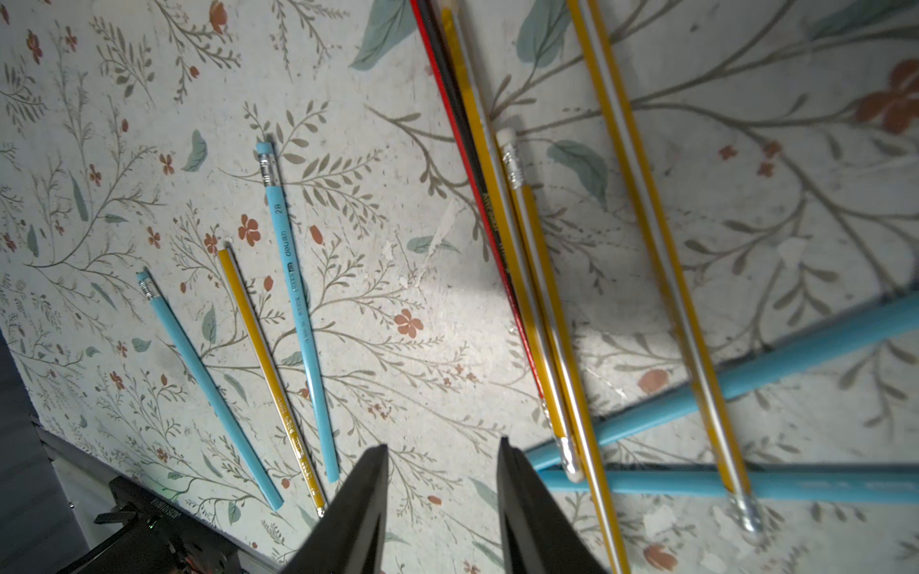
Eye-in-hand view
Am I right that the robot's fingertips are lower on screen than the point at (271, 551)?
No.
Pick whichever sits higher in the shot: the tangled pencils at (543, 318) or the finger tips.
The tangled pencils at (543, 318).
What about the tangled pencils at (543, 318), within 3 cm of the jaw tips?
No.
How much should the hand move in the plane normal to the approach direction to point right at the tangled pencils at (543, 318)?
Right by 3.5 cm and up by 2.2 cm.
